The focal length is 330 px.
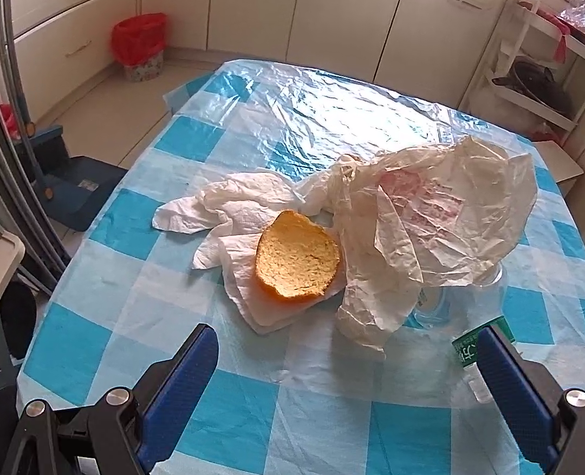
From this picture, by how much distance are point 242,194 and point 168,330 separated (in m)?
0.118

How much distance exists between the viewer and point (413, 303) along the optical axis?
0.175 m

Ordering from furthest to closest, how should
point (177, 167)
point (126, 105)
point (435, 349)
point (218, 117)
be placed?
point (126, 105) → point (218, 117) → point (177, 167) → point (435, 349)

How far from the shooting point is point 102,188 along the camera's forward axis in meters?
0.770

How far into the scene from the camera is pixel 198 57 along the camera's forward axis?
128.4 cm

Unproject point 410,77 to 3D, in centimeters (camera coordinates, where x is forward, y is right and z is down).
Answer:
(113.5, 44.1, -62.9)

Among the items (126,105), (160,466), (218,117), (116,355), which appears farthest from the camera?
(126,105)

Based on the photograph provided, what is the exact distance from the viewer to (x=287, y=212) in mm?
241

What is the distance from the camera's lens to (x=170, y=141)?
11.85 inches

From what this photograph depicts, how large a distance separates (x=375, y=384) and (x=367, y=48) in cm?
123.4

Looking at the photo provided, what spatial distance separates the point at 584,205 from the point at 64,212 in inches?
58.48

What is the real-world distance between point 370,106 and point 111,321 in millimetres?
368

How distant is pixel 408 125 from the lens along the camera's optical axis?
378 mm

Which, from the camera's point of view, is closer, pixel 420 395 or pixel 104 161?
pixel 420 395

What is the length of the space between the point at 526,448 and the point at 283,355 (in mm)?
152

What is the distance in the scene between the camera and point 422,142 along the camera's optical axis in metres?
0.360

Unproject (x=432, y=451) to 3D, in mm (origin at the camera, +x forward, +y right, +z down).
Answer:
(158, 79, 130)

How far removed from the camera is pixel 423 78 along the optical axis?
1119mm

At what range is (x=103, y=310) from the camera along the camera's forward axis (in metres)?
0.193

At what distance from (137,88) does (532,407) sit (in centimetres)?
144.0

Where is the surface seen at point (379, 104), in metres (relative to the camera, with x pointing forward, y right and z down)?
(0.400, 0.109, -0.173)

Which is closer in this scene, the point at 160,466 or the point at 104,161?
the point at 160,466
